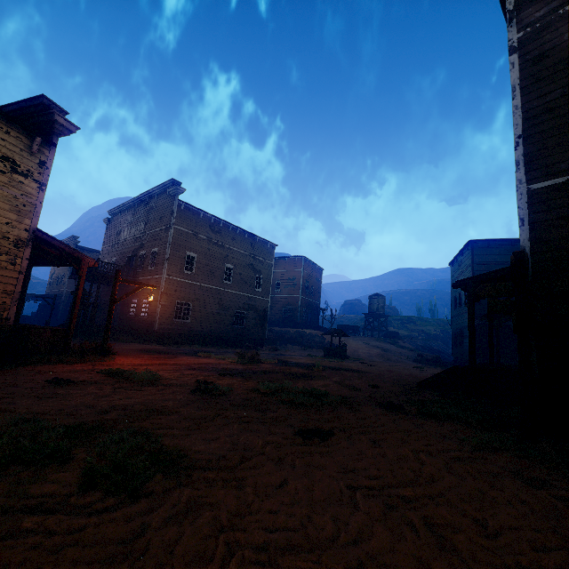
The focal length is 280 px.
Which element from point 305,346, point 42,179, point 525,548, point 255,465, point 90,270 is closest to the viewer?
point 525,548

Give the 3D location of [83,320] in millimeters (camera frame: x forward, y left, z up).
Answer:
(22094, 15638, -2796)

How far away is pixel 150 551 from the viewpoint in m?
1.87

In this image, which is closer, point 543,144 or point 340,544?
point 340,544

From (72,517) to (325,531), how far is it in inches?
76.0

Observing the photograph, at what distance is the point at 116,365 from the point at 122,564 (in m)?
8.95

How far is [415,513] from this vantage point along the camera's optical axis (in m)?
2.46

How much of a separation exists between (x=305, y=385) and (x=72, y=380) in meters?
6.05

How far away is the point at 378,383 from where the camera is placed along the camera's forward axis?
10.3 metres

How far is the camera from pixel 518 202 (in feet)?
20.6

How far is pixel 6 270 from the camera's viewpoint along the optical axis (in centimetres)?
867

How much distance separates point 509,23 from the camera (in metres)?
7.08

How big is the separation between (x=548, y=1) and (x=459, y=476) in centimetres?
1020

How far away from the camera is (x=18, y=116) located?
1050 cm

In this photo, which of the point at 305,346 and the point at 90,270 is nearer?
the point at 90,270

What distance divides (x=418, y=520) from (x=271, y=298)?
4248 centimetres

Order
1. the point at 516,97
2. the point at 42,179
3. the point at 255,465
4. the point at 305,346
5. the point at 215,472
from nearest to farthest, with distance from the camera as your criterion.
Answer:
1. the point at 215,472
2. the point at 255,465
3. the point at 516,97
4. the point at 42,179
5. the point at 305,346

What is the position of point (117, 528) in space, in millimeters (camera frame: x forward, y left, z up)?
(2068, 1212, -1774)

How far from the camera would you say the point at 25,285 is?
11.6 metres

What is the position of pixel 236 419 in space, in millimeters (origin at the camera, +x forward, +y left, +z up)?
(4887, 817, -2314)

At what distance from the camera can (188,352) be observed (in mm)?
16406

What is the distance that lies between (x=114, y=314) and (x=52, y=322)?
67.4ft
